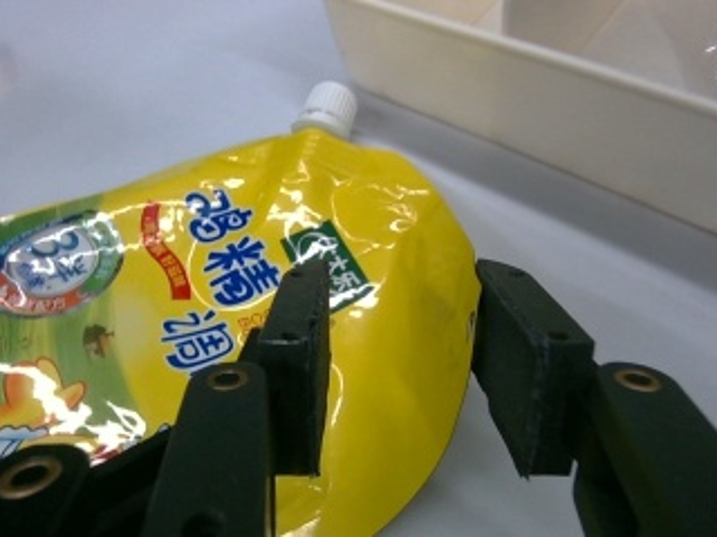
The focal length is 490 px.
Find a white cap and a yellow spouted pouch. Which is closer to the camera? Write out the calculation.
White cap: pixel (330, 110), depth ≈ 17.6 cm
Yellow spouted pouch: pixel (61, 309), depth ≈ 14.6 cm
Compare the depths: 14.6 < 17.6
Closer to the camera: yellow spouted pouch
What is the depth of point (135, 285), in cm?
15.5
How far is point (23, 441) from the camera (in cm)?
12.4
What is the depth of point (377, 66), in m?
0.181
